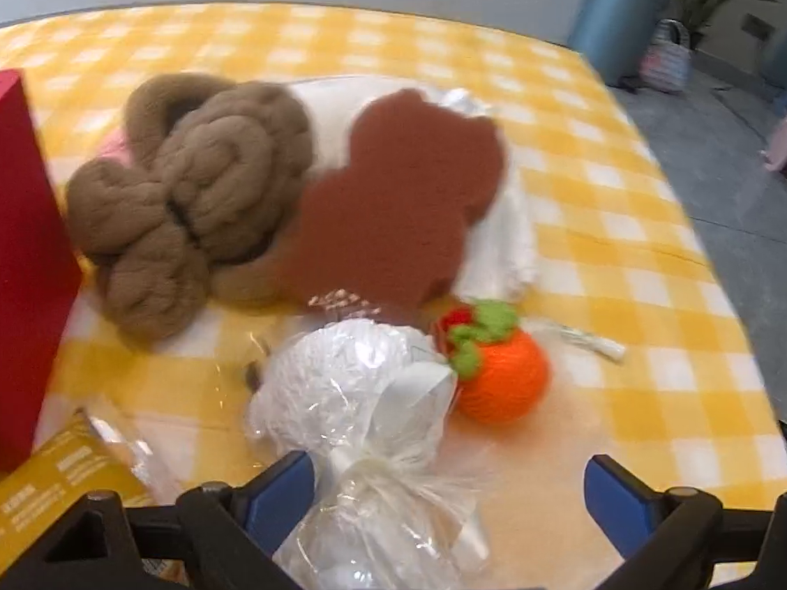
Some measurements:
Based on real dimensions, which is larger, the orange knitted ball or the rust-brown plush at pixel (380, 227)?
The rust-brown plush.
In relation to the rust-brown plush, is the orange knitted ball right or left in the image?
Right.
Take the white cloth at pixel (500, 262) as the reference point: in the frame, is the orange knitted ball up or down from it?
Down.
